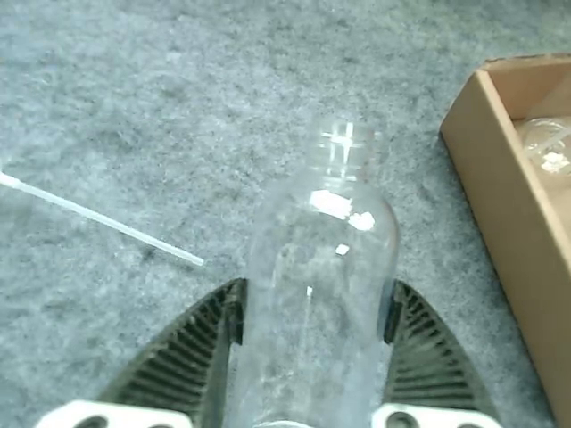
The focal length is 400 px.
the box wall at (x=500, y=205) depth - 165 mm
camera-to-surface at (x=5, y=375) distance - 145 mm
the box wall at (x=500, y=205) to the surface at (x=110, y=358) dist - 163 mm
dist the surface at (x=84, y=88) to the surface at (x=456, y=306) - 199 mm
